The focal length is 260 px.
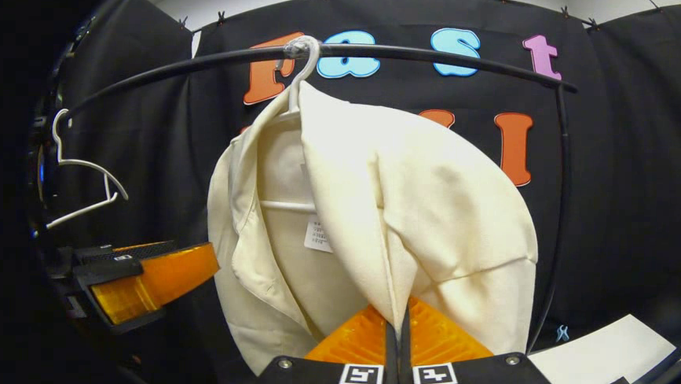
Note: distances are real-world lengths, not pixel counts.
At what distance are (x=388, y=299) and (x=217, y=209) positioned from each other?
25.7 centimetres

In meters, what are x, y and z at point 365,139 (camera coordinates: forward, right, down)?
(0.167, 0.016, -0.041)

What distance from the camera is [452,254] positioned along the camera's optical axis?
0.458 feet

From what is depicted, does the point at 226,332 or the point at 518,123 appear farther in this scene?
the point at 226,332

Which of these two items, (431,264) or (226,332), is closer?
(431,264)

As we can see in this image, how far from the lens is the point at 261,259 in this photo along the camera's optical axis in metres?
0.222

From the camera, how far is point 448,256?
0.458 feet

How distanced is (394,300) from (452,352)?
4.9 cm

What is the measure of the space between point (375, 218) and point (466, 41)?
37.98 inches

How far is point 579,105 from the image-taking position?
60.8 centimetres

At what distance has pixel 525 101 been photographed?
2.230 feet

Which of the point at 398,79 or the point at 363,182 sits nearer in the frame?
the point at 363,182

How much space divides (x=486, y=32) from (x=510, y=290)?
3.463 feet

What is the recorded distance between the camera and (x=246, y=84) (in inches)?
35.23

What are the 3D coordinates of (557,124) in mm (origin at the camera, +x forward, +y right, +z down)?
(661, 827, -301)

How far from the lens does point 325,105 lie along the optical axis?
0.618 feet

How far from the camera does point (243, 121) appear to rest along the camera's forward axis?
923mm

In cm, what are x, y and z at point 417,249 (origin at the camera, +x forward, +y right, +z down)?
(14.4, 4.6, 4.1)

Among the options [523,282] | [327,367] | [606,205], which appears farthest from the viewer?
[606,205]

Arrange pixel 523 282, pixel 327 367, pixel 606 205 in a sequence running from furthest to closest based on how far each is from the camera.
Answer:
pixel 606 205 > pixel 523 282 > pixel 327 367

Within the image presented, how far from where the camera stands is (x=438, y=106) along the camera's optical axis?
756 millimetres

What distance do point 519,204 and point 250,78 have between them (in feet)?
3.427

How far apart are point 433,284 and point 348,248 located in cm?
6.6
